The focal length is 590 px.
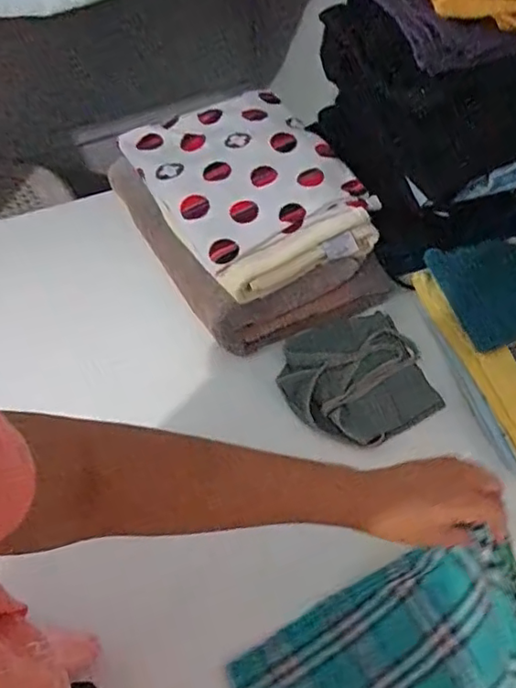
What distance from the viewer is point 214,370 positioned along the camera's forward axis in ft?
2.351

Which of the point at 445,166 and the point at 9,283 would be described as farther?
the point at 9,283

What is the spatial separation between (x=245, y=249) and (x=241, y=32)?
0.474m

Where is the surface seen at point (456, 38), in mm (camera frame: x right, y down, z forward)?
(190, -285, 569)

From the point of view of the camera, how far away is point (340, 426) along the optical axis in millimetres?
655

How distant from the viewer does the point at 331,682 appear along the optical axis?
1.706 feet

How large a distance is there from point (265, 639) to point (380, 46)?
600 millimetres

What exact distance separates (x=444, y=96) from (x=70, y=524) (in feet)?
1.734

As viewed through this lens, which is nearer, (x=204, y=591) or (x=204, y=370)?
(x=204, y=591)

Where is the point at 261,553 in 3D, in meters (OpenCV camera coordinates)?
(0.005, 0.212, 0.577)

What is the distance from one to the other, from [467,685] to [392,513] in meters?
0.184

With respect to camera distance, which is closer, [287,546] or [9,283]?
[287,546]

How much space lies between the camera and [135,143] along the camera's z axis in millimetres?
764

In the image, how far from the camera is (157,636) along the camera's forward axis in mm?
538

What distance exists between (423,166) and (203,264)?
26.8 centimetres

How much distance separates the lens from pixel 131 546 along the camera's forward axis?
0.564m

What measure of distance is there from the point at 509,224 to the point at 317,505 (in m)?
0.582

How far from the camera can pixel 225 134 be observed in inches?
29.50

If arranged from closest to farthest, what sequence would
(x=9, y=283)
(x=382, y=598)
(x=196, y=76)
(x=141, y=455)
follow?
(x=141, y=455), (x=382, y=598), (x=9, y=283), (x=196, y=76)

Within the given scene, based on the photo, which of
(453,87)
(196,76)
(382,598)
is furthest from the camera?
(196,76)

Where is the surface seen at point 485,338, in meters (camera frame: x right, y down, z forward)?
(0.284, -0.006, 0.706)

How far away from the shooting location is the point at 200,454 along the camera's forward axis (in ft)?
1.315

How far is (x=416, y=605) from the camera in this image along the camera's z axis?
1.641 ft
